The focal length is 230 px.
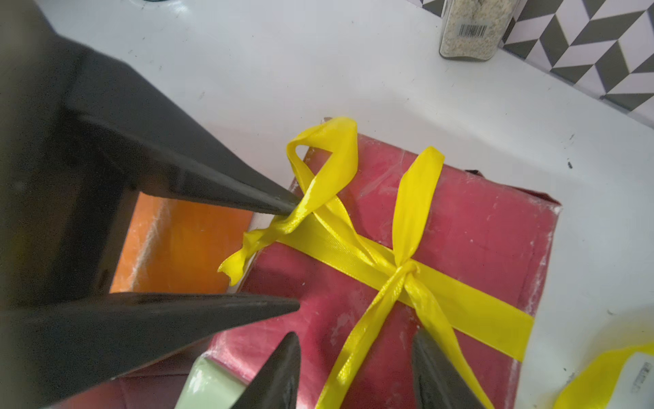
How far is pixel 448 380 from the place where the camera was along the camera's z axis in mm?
64

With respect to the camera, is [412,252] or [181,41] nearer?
[412,252]

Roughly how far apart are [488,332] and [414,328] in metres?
0.034

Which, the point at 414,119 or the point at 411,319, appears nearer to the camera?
the point at 411,319

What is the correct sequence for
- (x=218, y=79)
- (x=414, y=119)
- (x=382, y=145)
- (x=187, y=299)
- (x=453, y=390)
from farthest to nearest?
(x=218, y=79) → (x=414, y=119) → (x=382, y=145) → (x=187, y=299) → (x=453, y=390)

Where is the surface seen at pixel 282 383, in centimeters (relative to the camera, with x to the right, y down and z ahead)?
(-1.7, 5.2, 7.4)

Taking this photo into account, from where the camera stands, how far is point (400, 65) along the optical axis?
245 mm

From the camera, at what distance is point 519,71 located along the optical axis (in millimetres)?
227

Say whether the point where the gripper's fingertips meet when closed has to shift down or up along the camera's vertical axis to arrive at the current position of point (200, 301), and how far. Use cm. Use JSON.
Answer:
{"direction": "up", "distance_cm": 2.0}

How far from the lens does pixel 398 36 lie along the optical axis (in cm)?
25.7

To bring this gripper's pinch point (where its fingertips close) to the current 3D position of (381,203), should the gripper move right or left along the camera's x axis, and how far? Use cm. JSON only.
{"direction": "right", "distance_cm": 2.4}

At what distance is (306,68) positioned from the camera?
26.0cm

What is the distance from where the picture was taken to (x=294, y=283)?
11.6cm

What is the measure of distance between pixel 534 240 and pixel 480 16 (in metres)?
0.199

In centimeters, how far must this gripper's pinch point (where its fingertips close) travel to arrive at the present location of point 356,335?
1.2

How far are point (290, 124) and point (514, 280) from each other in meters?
0.220

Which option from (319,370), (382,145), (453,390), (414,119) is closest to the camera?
(453,390)

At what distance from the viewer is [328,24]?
27.5 centimetres

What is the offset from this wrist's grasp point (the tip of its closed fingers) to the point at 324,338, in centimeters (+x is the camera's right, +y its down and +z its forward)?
(-0.6, 0.5, 1.1)

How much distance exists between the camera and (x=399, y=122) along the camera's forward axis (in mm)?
227

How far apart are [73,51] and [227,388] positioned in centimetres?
12.5

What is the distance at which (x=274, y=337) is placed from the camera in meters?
0.107

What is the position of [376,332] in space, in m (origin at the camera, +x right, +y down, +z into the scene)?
(0.018, 0.052, 0.104)

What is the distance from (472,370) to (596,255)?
0.522 feet

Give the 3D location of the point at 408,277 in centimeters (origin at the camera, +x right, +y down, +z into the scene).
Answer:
(3.5, 3.0, 11.0)

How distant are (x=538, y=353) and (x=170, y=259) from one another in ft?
0.823

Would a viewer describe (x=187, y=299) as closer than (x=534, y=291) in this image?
Yes
